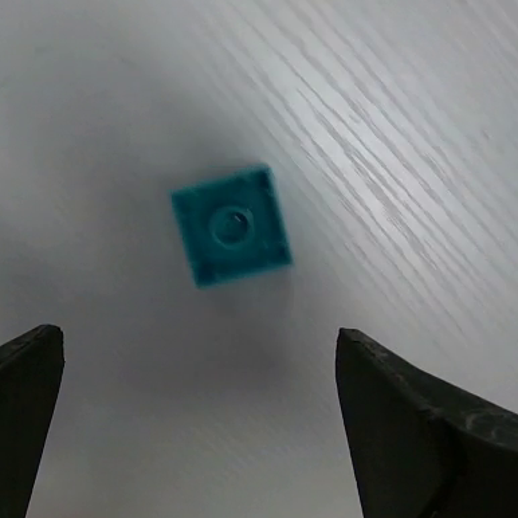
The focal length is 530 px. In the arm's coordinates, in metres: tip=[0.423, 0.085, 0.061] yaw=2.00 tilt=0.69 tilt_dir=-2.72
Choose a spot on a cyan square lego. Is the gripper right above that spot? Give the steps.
Cyan square lego: pixel (230, 226)
Where the gripper would land: (201, 303)
Error right in the picture ≈ 0.011 m
Error up in the picture ≈ 0.028 m
Picture right, in the arm's axes = (cos(yaw), sin(yaw)) = (cos(2.00), sin(2.00)) = (-0.416, 0.909)
Picture up, in the arm's axes = (-sin(yaw), cos(yaw)) = (-0.909, -0.416)
Move = error right · picture right + error up · picture up = 0.011 · (-0.416, 0.909) + 0.028 · (-0.909, -0.416) = (-0.030, -0.002) m
New position = tip + move = (0.423, 0.085) + (-0.030, -0.002) = (0.393, 0.083) m
Distance to move = √((-0.030)² + (-0.002)²) = 0.030 m
Lined up (within 0.02 m)? 0.030 ≥ 0.02, so no
